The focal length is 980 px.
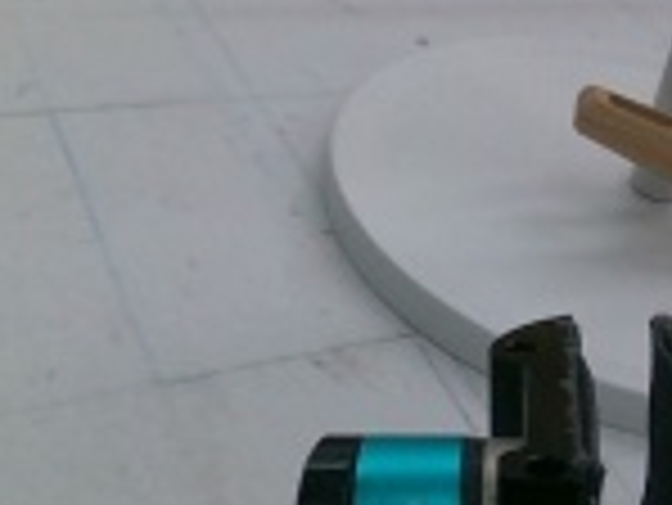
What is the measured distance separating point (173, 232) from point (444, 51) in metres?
0.139

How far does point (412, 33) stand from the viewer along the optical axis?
40.8 centimetres

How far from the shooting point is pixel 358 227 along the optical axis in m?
0.272

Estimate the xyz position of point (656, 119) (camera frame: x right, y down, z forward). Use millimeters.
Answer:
(90, -38, 268)

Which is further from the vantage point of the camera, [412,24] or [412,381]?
[412,24]

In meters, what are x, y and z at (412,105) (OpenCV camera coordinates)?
(0.027, -0.048, 0.331)

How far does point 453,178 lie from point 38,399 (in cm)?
13.4

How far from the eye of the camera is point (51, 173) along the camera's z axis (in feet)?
0.987

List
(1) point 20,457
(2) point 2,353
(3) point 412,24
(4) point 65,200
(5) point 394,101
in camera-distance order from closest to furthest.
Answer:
1. (1) point 20,457
2. (2) point 2,353
3. (4) point 65,200
4. (5) point 394,101
5. (3) point 412,24

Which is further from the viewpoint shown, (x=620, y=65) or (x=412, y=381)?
(x=620, y=65)

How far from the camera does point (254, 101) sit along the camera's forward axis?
1.140 ft

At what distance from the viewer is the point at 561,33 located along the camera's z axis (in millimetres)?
425

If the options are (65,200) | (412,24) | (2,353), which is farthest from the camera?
(412,24)

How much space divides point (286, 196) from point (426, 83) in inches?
3.00

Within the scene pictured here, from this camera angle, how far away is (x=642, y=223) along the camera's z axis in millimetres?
290

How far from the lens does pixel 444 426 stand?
0.229 metres

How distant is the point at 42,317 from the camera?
0.822 feet

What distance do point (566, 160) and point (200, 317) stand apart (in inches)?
5.25

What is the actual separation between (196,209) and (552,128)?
12.3 centimetres

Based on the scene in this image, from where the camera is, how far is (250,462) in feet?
0.712

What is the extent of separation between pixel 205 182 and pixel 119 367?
8.2 cm

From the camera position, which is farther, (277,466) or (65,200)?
(65,200)

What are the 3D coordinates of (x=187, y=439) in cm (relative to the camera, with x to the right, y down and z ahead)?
(-3.2, 4.1, 22.1)
